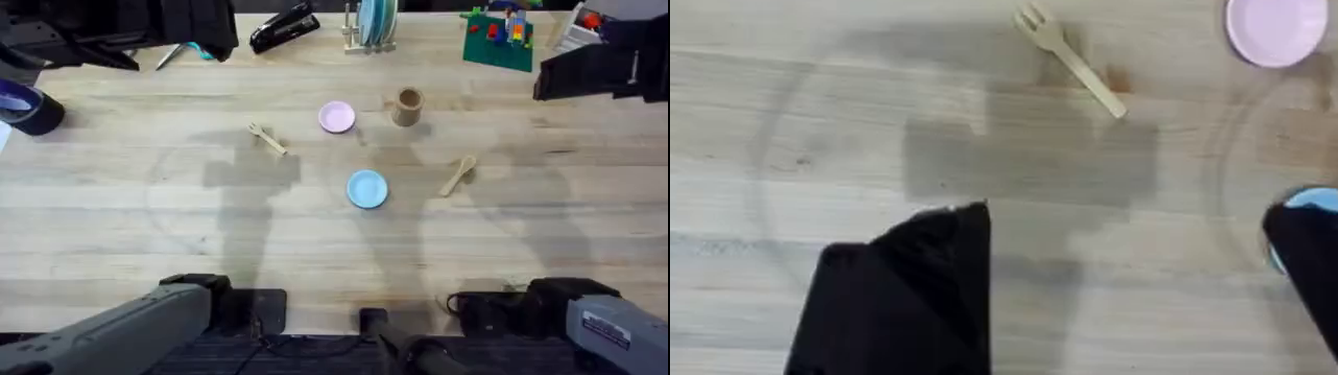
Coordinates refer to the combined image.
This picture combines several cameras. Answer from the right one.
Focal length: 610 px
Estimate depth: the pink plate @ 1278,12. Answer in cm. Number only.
47
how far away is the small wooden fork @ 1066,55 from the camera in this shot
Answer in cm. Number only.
46
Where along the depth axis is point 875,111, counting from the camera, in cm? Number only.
46
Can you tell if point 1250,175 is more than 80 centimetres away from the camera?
No.
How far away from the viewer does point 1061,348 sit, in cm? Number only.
50
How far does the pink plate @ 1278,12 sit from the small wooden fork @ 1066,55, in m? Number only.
0.17
